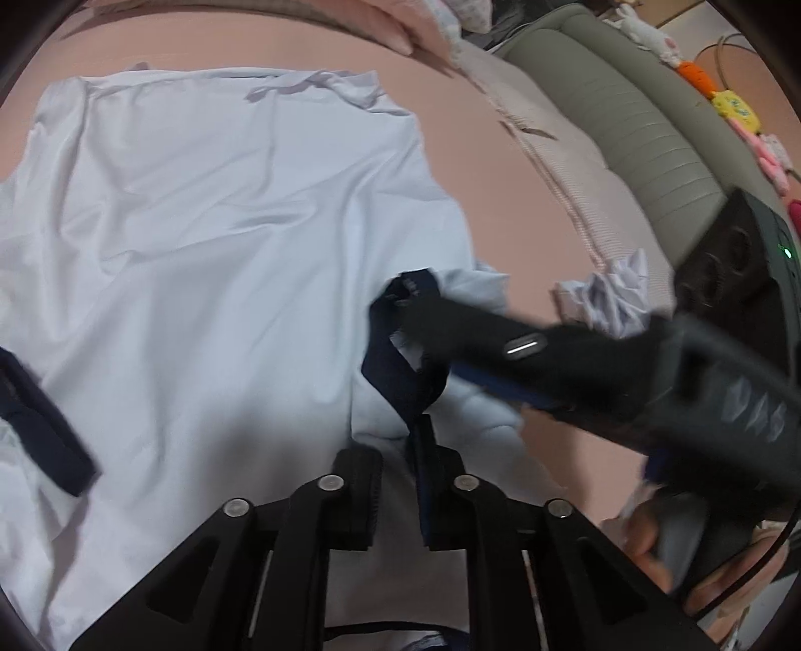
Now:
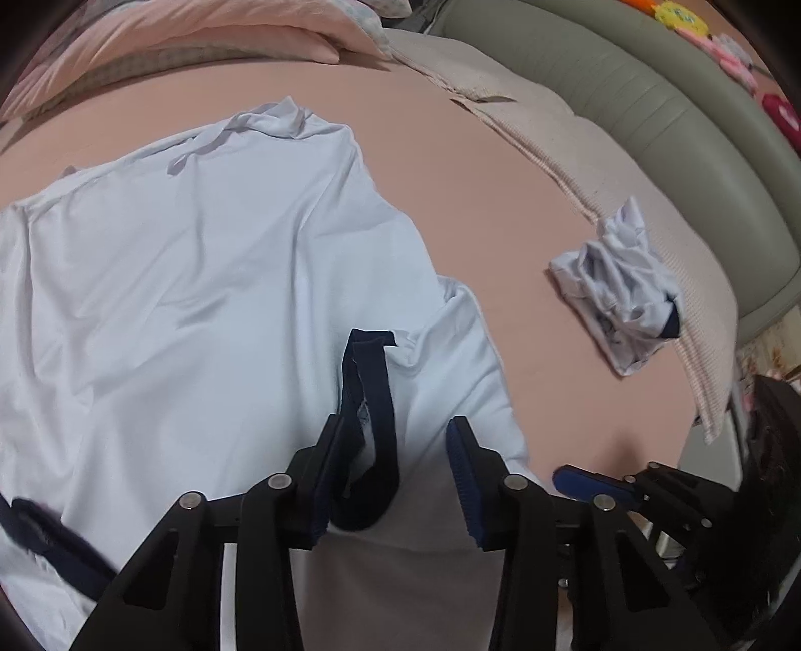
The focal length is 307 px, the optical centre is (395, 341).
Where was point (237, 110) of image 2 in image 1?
[318, 67]
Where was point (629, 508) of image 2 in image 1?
moved
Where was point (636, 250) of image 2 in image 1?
[635, 291]
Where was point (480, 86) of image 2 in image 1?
[528, 117]
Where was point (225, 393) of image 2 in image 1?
[269, 297]
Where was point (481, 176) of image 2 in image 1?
[513, 195]
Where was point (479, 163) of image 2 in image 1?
[513, 184]
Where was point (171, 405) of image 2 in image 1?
[211, 294]
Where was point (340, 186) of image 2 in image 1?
[400, 162]
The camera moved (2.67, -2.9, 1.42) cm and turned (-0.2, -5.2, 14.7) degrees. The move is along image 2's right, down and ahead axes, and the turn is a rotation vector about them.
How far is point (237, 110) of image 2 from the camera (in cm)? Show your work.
In image 1: (318, 67)
Lens distortion: too large to triangulate
Depth: about 23.8 cm
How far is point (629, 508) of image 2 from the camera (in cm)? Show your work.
In image 1: it moved, so can't triangulate
Depth: about 11.8 cm
